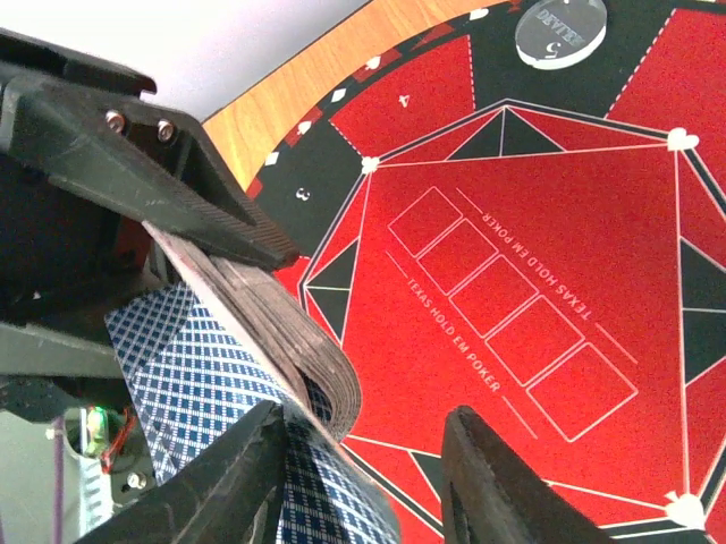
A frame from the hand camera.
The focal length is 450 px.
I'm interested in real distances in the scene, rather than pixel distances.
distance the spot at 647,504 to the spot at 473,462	21 centimetres
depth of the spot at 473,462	7 centimetres
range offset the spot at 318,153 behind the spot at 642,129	11 centimetres
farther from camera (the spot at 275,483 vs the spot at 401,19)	The spot at 401,19
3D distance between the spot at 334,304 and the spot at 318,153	14 centimetres
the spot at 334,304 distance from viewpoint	33 centimetres
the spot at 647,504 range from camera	22 centimetres
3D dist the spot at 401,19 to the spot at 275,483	42 centimetres
